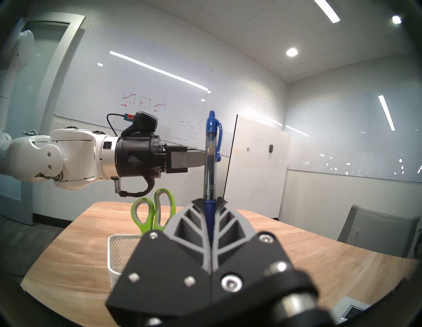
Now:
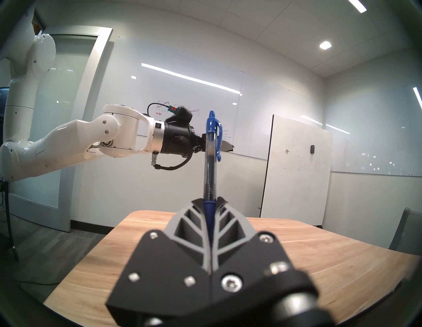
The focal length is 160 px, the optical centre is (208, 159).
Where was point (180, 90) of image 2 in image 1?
[148, 82]
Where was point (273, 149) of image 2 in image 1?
[236, 146]
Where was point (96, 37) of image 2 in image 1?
[68, 24]
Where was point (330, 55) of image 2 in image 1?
[296, 61]
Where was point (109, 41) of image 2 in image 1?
[80, 28]
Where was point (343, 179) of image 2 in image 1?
[298, 176]
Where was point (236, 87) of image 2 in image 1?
[204, 84]
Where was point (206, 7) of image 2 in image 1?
[182, 3]
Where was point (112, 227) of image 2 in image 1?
[73, 221]
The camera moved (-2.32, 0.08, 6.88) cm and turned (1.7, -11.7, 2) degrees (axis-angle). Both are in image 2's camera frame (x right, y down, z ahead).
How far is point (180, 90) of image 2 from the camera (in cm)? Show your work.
Same point in image 1: (148, 82)
Lens distortion: small
With the camera's turn undone = (148, 82) rotated by (-1.7, 11.7, -2) degrees = (181, 93)
Parallax in y = 93 - 90 = 3 px, too small to triangulate
Depth by eye ≈ 198.4 cm
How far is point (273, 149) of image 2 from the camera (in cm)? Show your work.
Same point in image 1: (236, 146)
Lens distortion: small
With the camera's turn undone = (236, 146) rotated by (-1.7, 11.7, -2) degrees = (271, 149)
Parallax in x = 271 - 273 = -2 px, too small to triangulate
Depth by eye ≈ 205.2 cm
